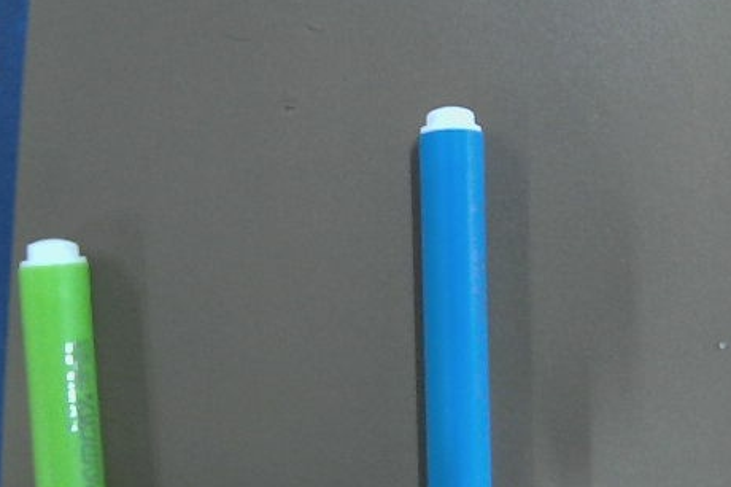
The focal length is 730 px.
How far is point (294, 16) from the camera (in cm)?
18.8
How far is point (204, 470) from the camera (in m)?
0.184
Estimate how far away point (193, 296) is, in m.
0.185
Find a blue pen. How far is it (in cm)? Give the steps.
Location: (453, 220)
Edges: (425, 355), (487, 354)
Apparent size = sqrt((487 - 425)^2 + (355 - 354)^2) = 62 px
Actual size ≈ 1.5 cm
Depth = focal length * actual size / apparent size = 730 * 1.5 / 62 = 17.7 cm
